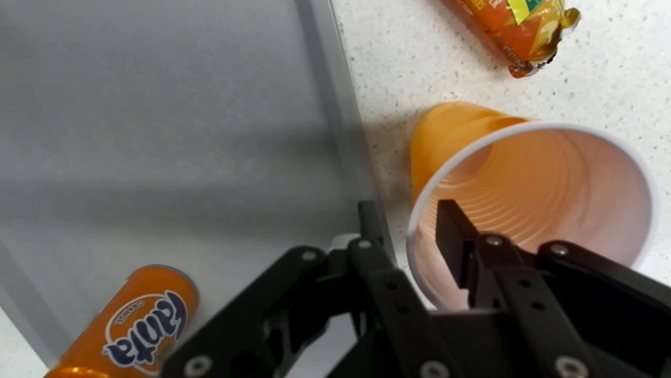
depth to point (310, 194) (m) = 0.268
point (222, 209) depth (from camera) (m) = 0.274
point (550, 24) observed depth (m) = 0.203
lens-to-point (336, 97) distance (m) = 0.231
camera-to-point (119, 353) distance (m) = 0.221
range to point (201, 152) (m) = 0.258
